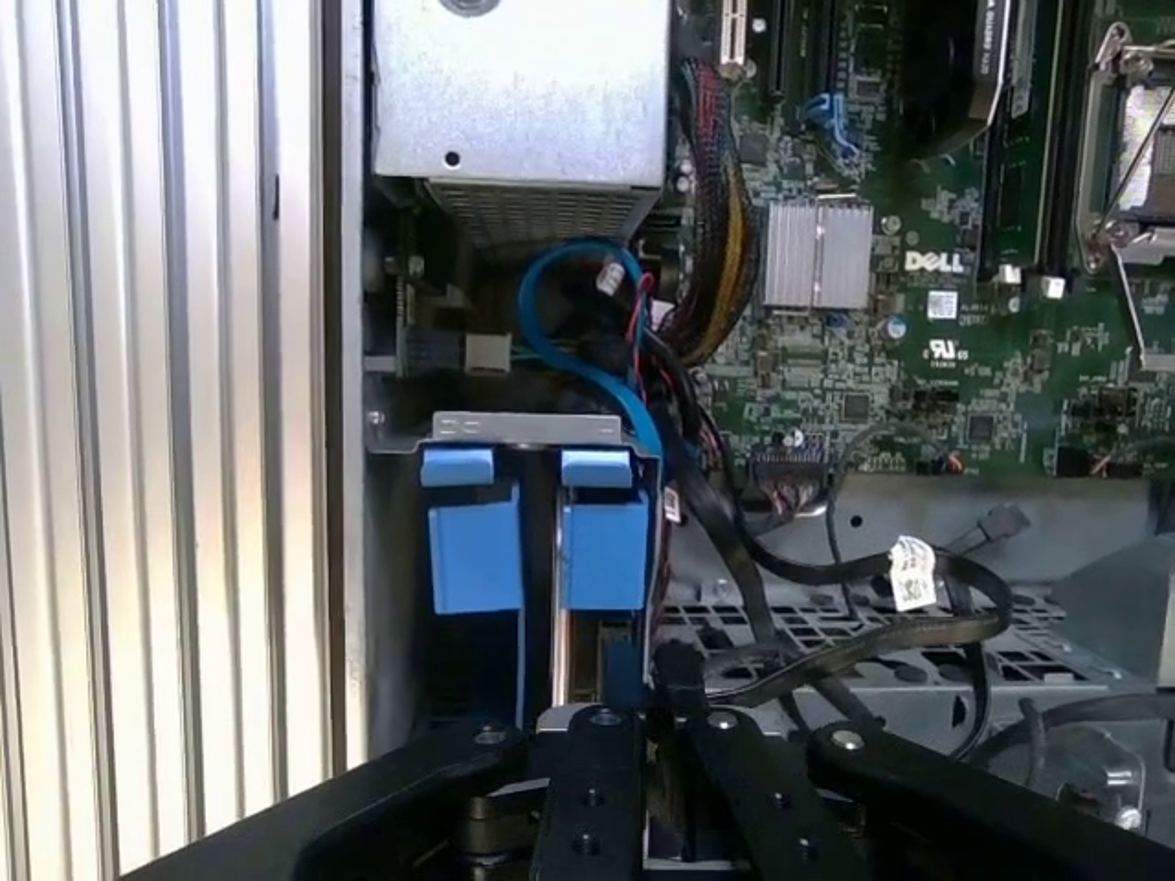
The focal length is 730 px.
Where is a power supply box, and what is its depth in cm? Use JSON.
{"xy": [520, 92], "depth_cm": 15.2}
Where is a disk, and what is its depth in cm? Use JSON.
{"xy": [603, 557], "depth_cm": 17.4}
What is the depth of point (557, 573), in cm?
17.9
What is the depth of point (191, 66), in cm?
30.0
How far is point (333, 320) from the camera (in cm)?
15.4
